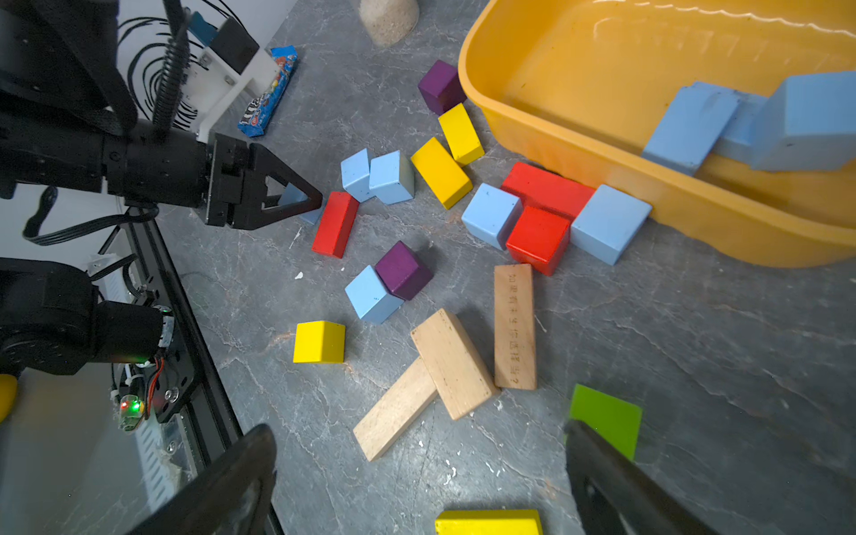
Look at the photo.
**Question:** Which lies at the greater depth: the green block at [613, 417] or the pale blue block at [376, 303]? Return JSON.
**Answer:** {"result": "pale blue block"}

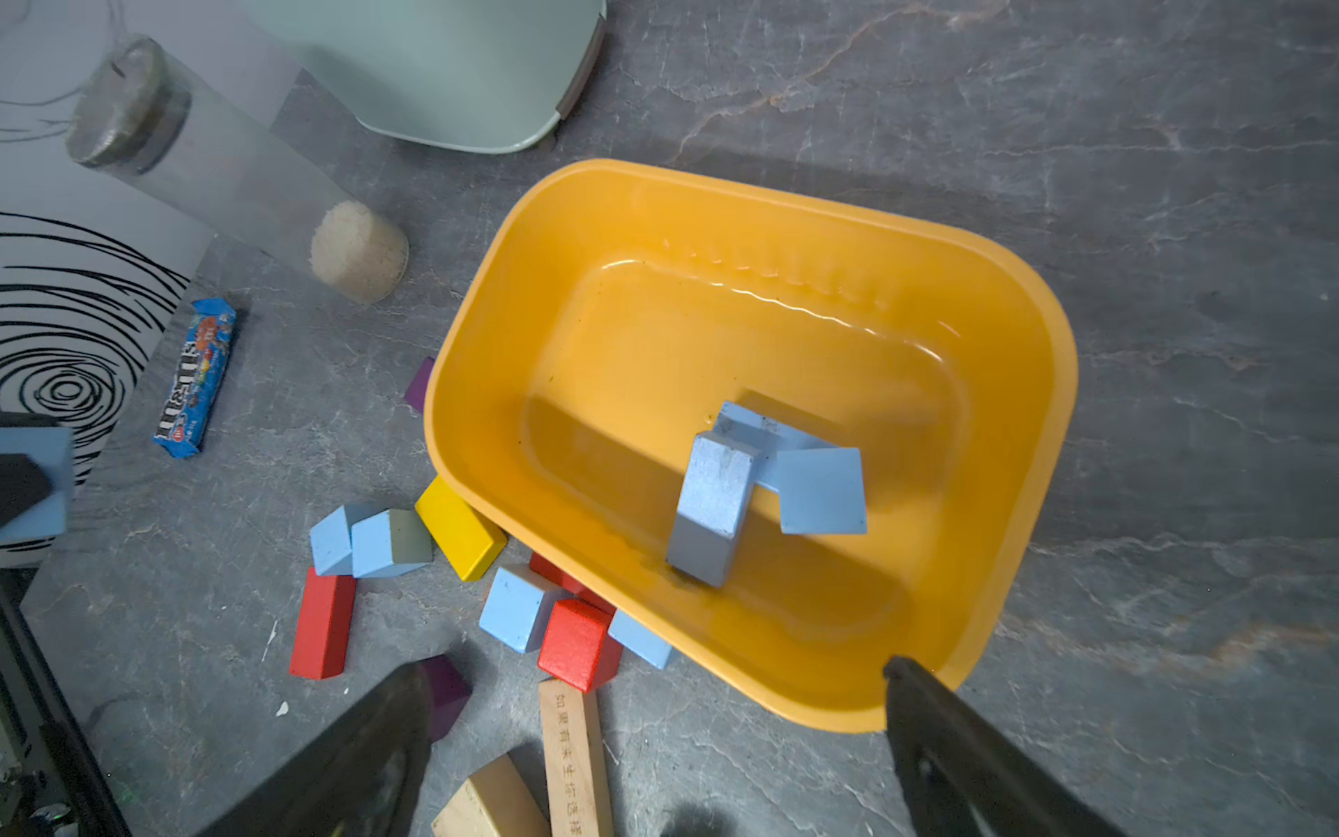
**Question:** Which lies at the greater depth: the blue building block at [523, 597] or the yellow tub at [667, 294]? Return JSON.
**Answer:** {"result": "yellow tub"}

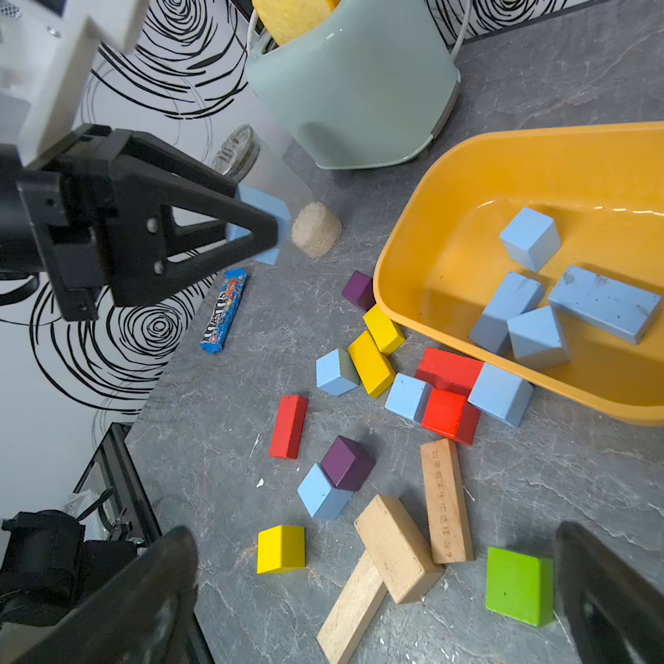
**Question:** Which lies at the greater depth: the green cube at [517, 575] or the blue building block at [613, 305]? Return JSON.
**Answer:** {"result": "blue building block"}

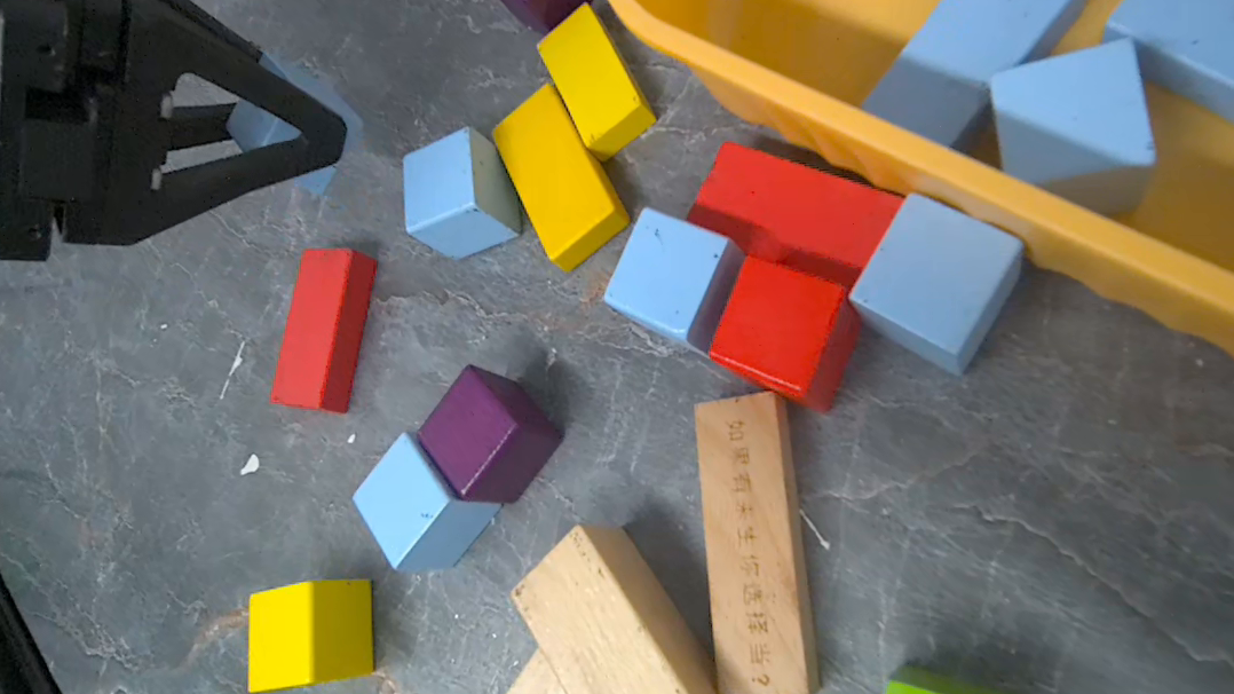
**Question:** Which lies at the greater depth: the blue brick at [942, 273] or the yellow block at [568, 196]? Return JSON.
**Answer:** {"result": "yellow block"}

